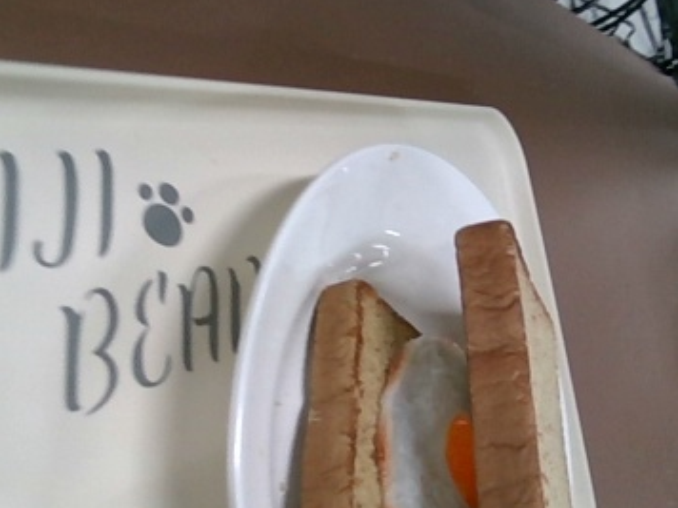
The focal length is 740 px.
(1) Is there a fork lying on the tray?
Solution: No, there is no fork to be seen on the tray.
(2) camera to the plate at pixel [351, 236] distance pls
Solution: 260 millimetres
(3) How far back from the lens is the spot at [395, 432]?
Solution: 238 millimetres
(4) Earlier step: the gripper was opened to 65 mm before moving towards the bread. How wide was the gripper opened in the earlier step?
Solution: The gripper was opened to 65 mm.
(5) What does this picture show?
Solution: It shows two pieces of bread and what looks like a fried egg in a white oval dish on a cream tray with grey lettering.
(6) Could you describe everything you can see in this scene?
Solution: A white oval dish sits on a cream tray, holding two pieces of bread with what looks like a fried egg between them. The tray has grey lettering and a paw print on it, and it rests on a brown surface. Some dark, tangled wires or cables show in the top right corner.
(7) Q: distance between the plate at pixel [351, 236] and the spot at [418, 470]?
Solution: 82 millimetres
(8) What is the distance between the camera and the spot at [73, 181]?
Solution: 192 millimetres
